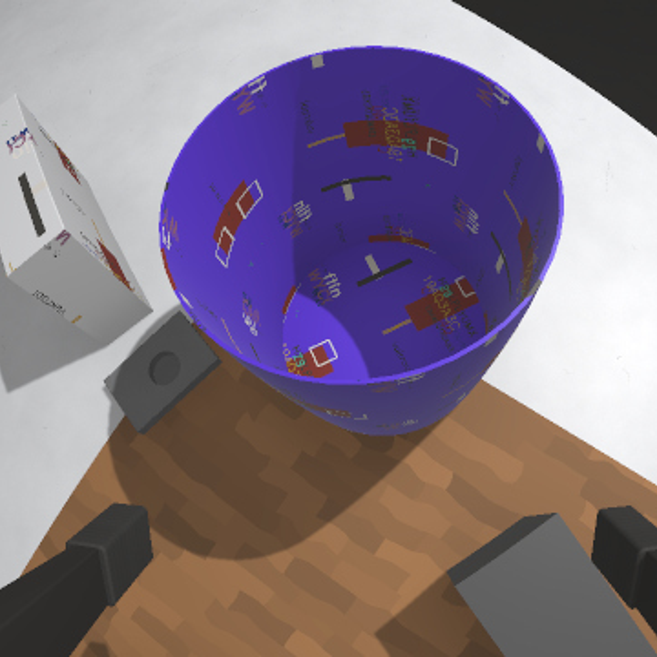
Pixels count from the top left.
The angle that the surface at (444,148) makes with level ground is 87°.
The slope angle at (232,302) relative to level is 86°.
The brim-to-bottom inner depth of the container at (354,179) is 5.5 in.
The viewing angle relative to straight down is 23°.
